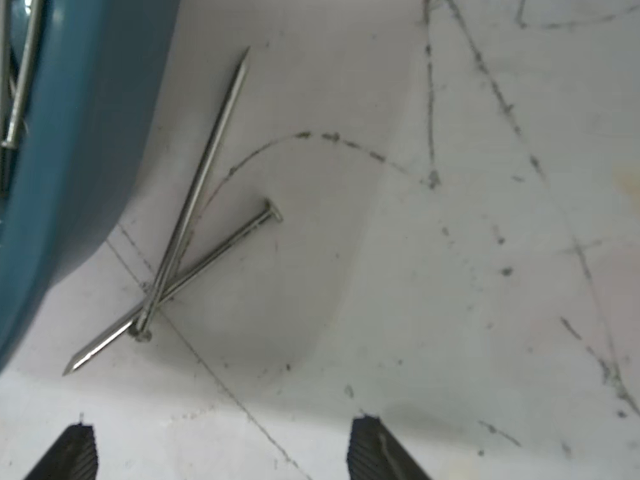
Quick one: depth of the spot at <551, 237>? Give it in inches. Roughly 4.6 in.
Calculate the distance from the spot at <576, 323> to the spot at <407, 174>. Give it in inches. Roughly 2.0 in.
Estimate the distance between the camera and the spot at <62, 417>. Give it in inches. Roughly 4.5 in.
what depth is the spot at <389, 291> at
Give it in inches. Roughly 4.6 in.
What depth would a depth sensor at the camera report for the spot at <282, 366>? Give it in inches. Roughly 4.6 in.
Say the depth of the spot at <400, 289>. Give it in inches. Roughly 4.6 in.
The spot at <407, 174> is how far from the camera? Give it in inches. Roughly 4.4 in.
Estimate the camera's range to the spot at <576, 323>. Give it in inches. Roughly 4.8 in.
